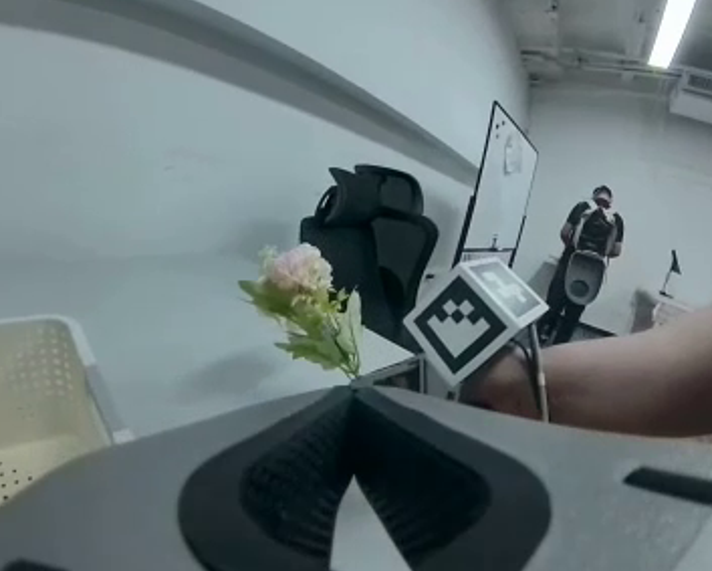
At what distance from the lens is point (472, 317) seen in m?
0.202

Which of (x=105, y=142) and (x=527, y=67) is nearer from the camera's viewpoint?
(x=105, y=142)

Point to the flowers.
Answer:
(299, 299)

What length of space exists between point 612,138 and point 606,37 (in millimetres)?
1375

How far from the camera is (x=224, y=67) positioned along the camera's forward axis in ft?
2.697

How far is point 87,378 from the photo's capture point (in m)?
0.180

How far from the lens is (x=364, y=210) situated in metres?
0.976

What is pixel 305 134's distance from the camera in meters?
1.189

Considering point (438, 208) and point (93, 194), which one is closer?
point (93, 194)

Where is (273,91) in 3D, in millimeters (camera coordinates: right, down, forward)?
(-321, -733, 997)

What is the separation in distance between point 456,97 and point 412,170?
0.633 metres

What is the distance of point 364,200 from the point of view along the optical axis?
36.87 inches

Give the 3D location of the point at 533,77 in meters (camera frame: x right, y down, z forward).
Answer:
(2.508, -2.830, 3.284)

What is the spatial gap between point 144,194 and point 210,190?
0.757 ft

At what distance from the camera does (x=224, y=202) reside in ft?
3.366

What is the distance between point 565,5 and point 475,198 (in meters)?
2.475

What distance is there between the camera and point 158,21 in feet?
1.969

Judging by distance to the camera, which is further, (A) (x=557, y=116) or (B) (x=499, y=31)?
(A) (x=557, y=116)
